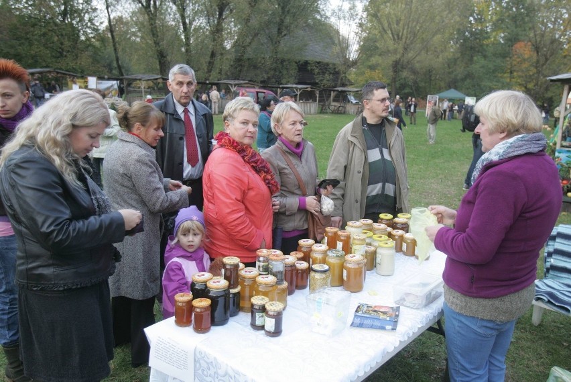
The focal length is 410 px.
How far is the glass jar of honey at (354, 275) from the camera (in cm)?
224.8
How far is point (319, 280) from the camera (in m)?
2.145
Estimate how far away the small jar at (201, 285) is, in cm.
190.6
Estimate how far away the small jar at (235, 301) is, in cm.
196.2
